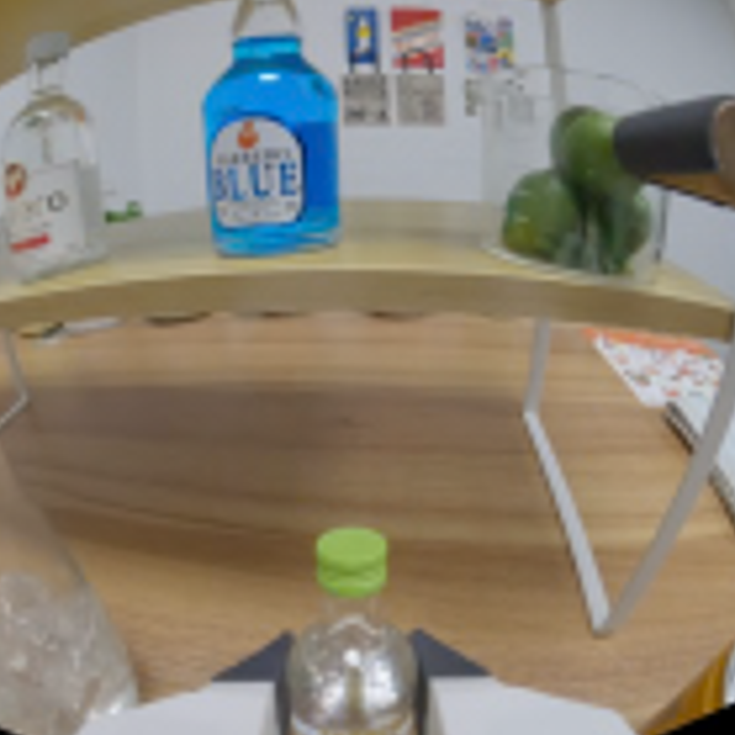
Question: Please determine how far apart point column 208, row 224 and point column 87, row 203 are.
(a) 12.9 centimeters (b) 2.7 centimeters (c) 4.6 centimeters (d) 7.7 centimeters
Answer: (d)

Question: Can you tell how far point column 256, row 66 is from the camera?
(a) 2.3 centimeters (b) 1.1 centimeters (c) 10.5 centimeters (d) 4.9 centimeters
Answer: (c)

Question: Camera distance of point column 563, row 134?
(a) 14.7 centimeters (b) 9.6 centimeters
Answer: (b)

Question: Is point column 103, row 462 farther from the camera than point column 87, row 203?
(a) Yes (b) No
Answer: (a)

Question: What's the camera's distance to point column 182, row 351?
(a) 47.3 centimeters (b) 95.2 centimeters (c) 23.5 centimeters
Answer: (a)

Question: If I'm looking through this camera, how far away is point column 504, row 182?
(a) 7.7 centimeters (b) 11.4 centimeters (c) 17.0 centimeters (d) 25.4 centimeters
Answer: (b)

